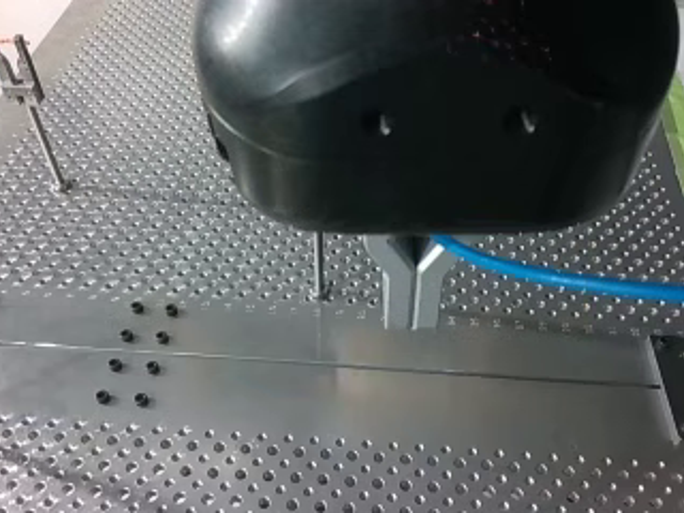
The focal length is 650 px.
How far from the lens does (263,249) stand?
2.071 feet

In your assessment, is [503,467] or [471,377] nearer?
[503,467]

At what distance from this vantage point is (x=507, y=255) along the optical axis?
630 mm

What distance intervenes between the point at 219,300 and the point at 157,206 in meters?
0.147

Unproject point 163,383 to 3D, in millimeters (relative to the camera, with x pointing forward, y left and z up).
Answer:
(525, 143, -102)

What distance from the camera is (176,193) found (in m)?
0.685

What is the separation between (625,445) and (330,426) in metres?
0.226

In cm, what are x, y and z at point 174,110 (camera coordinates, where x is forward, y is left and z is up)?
(78.8, 20.0, 17.5)

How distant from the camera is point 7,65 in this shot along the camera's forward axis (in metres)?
0.589

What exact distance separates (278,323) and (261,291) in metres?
0.041

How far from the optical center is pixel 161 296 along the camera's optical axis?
1.932ft

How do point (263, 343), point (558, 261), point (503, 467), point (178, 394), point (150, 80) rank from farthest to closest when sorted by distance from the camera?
point (150, 80), point (558, 261), point (263, 343), point (178, 394), point (503, 467)

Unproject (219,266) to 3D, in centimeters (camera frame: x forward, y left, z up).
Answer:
(61.5, 11.6, -0.9)

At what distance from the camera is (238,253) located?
0.627m

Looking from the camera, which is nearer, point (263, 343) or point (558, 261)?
point (263, 343)

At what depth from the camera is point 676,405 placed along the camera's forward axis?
51.0 cm

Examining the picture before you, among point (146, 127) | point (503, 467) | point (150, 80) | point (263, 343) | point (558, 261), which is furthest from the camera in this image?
point (150, 80)

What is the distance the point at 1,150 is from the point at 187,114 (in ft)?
0.671

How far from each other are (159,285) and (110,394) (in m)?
0.116

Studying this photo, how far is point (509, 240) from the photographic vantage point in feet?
2.108

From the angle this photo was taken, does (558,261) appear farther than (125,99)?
No

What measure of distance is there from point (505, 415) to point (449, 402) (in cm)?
4.4

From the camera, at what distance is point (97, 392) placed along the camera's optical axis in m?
0.515
